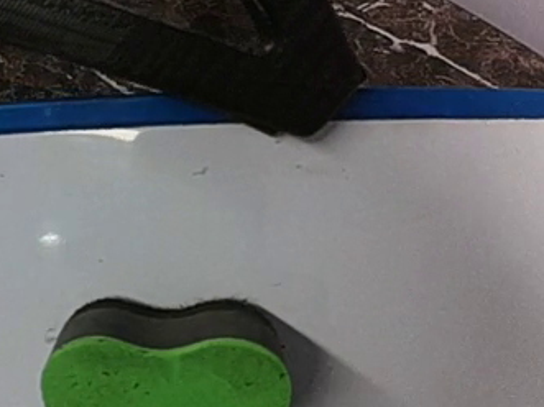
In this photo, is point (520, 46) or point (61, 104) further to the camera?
point (520, 46)

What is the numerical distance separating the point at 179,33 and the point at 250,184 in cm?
3.0

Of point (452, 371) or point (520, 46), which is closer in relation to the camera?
point (452, 371)

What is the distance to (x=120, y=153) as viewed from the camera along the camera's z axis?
9.3 cm

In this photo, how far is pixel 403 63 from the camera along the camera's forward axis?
403 mm

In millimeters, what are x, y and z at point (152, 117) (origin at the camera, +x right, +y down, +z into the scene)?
(-20, -15, 93)

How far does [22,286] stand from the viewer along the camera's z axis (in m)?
0.094

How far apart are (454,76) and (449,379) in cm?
33.1

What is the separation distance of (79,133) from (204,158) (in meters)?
0.022

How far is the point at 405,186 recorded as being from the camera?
10.3 cm

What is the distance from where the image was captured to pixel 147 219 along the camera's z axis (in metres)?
0.096

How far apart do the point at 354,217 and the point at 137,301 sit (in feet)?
0.137

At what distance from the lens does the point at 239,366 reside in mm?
80

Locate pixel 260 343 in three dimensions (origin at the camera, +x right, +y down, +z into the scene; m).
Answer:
(-0.001, 0.021, 0.082)

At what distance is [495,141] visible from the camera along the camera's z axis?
0.343 ft

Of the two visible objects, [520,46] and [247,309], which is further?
[520,46]

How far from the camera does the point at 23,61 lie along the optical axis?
1.218 feet

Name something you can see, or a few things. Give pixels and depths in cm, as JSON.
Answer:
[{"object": "eraser", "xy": [166, 397], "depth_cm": 7.9}, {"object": "plain white board", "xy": [446, 283], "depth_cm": 10.7}]
